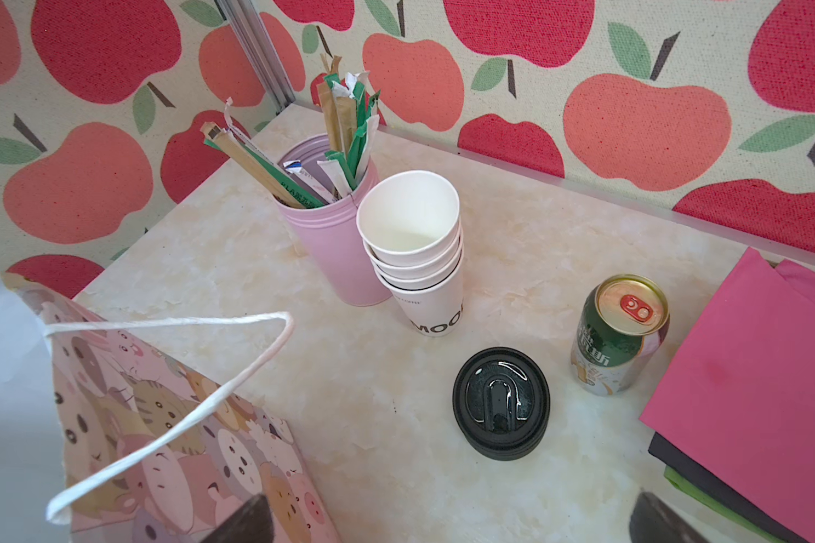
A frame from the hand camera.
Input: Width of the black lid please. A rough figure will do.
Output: 3 in.
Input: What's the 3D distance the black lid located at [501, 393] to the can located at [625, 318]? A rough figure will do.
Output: 5 in.
